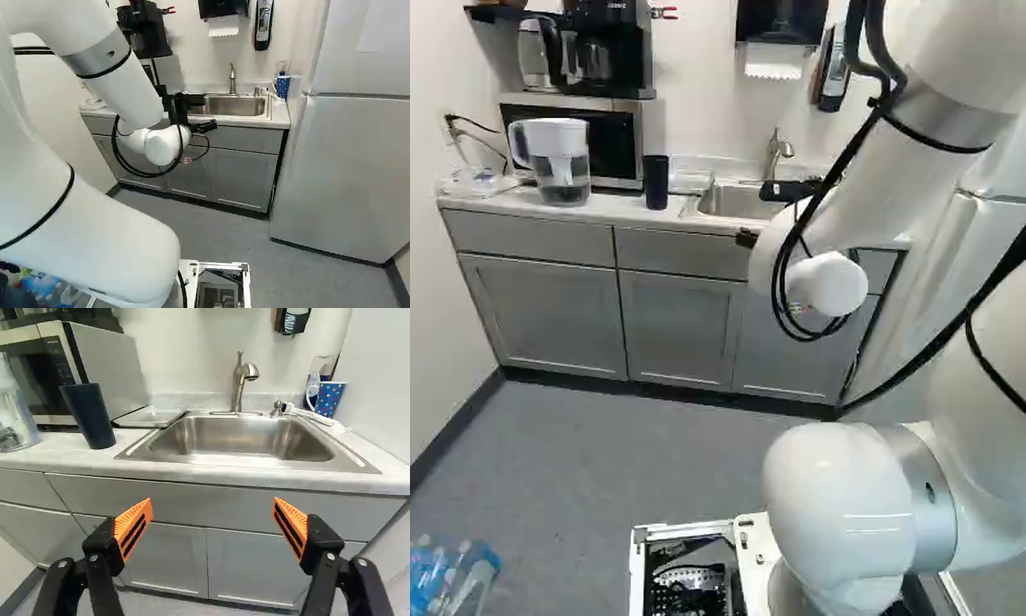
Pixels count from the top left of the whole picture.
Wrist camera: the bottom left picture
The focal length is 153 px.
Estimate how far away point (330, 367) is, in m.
0.66
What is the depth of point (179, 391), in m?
0.84
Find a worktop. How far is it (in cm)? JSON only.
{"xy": [61, 459], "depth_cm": 40.3}
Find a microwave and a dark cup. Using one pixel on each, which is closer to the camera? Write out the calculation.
Microwave: at (108, 363), depth ≈ 54.8 cm
Dark cup: at (93, 420), depth ≈ 40.2 cm
Comparison: 40.2 < 54.8
Closer to the camera: dark cup
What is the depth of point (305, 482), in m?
0.33
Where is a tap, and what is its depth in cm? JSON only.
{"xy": [238, 385], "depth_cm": 64.8}
